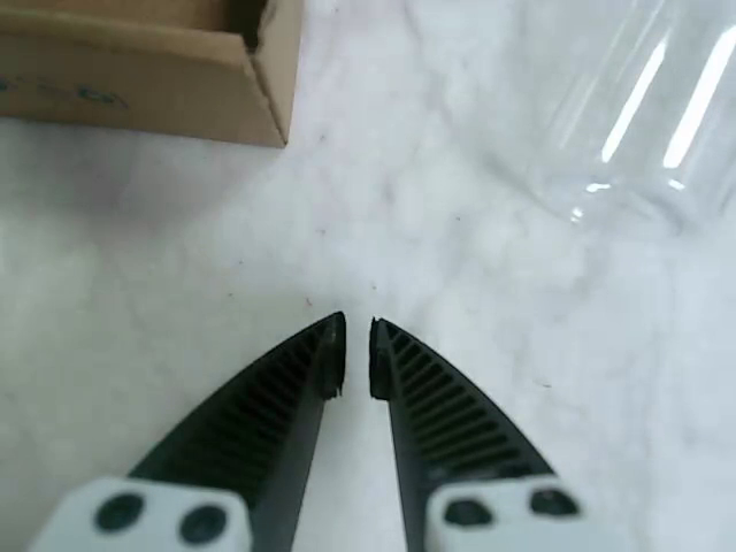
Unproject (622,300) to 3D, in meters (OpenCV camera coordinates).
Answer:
(0.074, 0.009, 0.148)

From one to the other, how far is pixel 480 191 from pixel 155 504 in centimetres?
11.4

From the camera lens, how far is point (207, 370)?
0.14 metres

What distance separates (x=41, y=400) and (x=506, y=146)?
0.15 meters

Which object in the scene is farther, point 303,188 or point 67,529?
point 303,188

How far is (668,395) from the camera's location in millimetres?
145

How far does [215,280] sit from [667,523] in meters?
0.14

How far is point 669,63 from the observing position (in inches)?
6.06

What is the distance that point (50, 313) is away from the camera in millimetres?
146

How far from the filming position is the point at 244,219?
0.490ft

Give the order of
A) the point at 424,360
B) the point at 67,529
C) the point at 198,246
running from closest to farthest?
1. the point at 67,529
2. the point at 424,360
3. the point at 198,246

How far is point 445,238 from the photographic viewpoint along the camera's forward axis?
0.15m

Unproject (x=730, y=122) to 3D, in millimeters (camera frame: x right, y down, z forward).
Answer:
(108, -43, 152)

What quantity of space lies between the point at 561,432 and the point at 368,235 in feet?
0.25

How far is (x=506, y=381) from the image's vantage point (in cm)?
14.5

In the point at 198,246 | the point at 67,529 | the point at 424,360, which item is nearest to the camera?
the point at 67,529

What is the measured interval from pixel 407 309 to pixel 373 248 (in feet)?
0.07

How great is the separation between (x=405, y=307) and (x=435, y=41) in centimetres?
7.9

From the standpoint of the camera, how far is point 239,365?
0.14 meters

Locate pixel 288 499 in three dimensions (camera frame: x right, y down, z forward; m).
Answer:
(-0.013, 0.043, 0.097)

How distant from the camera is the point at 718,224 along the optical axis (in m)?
0.15

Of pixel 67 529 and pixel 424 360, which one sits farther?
pixel 424 360
